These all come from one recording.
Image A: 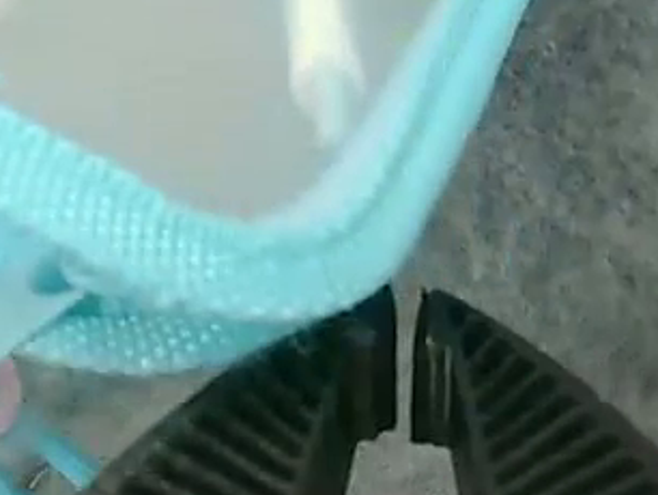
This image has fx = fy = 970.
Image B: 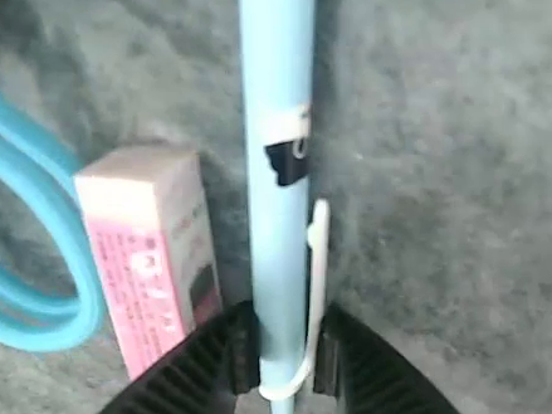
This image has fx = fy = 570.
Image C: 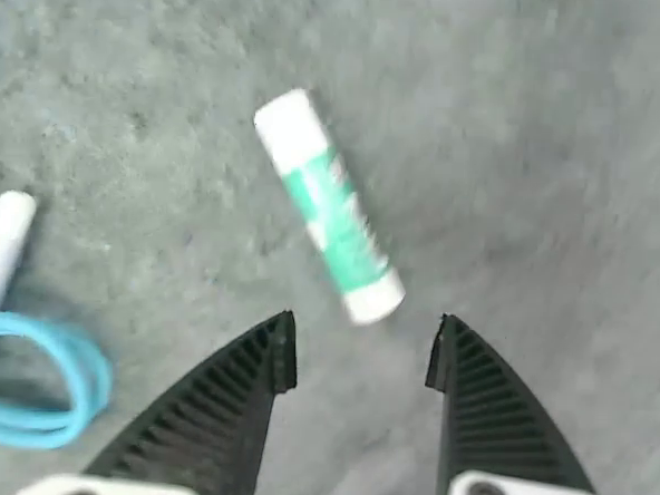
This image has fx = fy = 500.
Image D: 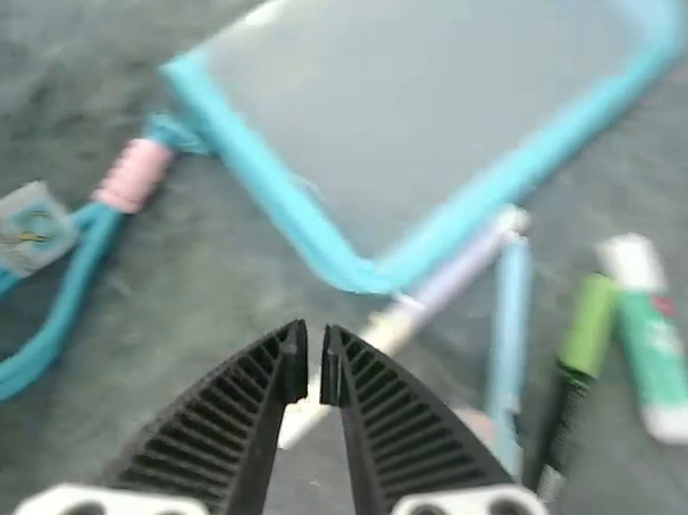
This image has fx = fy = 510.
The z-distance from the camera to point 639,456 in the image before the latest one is 21.7 centimetres.
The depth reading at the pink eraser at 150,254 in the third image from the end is 10.0 centimetres.
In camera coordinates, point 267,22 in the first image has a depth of 17.1 centimetres.
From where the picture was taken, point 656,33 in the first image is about 23.5 centimetres away.
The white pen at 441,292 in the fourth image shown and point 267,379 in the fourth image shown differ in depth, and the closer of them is point 267,379 in the fourth image shown.
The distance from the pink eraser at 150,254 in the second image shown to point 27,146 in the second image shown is 2.8 centimetres.
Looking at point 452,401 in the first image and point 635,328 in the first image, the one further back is point 635,328 in the first image.
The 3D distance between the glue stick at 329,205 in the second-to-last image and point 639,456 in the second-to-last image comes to 17.7 centimetres.
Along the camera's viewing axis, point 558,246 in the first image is 22.9 centimetres out.
